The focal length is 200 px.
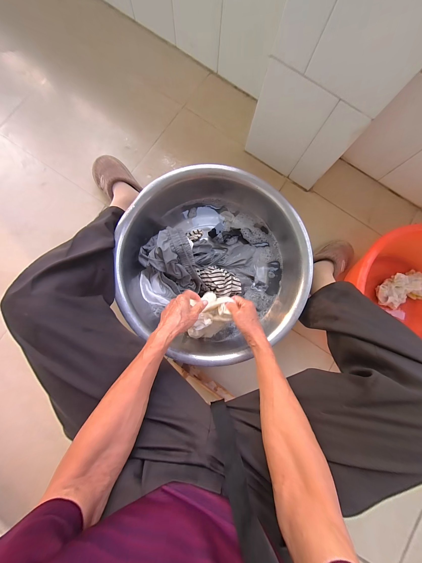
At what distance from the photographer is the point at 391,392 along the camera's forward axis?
316 mm

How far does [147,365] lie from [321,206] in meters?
0.849

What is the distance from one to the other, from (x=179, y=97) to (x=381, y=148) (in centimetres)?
79.1

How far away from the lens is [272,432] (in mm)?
348

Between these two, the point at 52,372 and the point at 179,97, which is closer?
the point at 52,372

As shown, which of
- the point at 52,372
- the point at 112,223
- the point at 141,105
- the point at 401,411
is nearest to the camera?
the point at 401,411

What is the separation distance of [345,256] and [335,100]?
0.436 m

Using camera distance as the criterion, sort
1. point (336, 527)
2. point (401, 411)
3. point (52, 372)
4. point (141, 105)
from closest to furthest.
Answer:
point (336, 527)
point (401, 411)
point (52, 372)
point (141, 105)

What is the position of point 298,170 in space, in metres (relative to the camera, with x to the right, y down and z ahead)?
(0.320, -0.404, 0.728)

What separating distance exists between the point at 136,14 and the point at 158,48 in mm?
156

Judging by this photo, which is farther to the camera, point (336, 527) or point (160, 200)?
point (160, 200)

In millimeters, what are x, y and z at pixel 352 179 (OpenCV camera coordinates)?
(580, -418, 819)

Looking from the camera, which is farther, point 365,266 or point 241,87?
point 241,87

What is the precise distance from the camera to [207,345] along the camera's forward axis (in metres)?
0.647

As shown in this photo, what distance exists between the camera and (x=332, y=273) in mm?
642

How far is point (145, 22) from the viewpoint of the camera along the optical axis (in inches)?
32.15

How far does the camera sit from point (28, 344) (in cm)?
35.5

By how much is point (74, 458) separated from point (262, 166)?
96.1 cm

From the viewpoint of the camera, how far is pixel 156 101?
811 millimetres

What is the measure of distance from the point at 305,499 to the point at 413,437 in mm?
178

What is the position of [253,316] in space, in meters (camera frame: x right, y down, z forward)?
(0.104, 0.086, 0.489)

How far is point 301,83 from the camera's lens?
508 millimetres

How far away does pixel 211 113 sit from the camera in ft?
2.648
